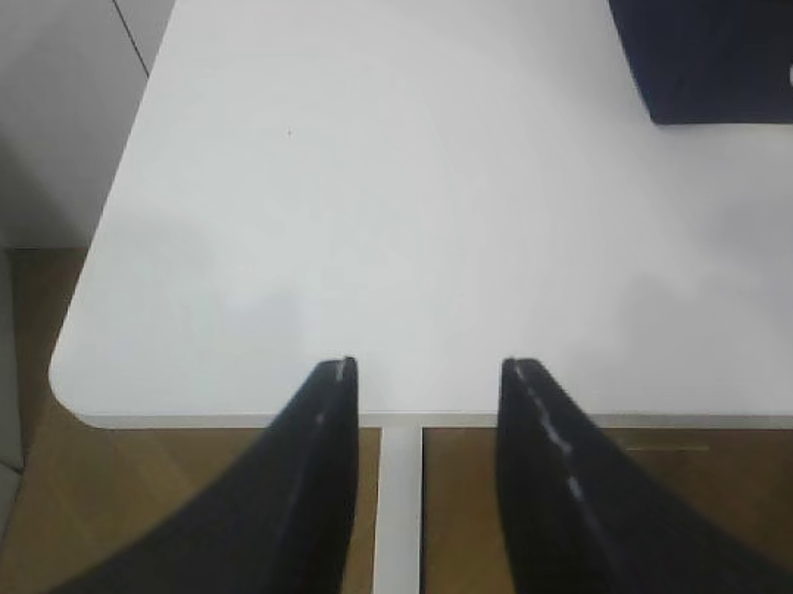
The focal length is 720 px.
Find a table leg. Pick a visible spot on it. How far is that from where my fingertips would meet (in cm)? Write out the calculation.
Where the fingertips would meet: pixel (431, 434), depth ≈ 12.0 cm
Table leg: pixel (396, 509), depth ≈ 99.7 cm
Forward = object depth - fingertip depth = 99.7 - 12.0 = 87.7 cm
Right of the fingertips ≈ -2.8 cm
Down from the fingertips ≈ 36.1 cm
Distance = √(forward² + right² + down²) = √(87.7² + (-2.8)² + 36.1²) = 94.9 cm
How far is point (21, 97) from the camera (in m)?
0.988
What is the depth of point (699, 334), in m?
0.337
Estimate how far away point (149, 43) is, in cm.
90.8
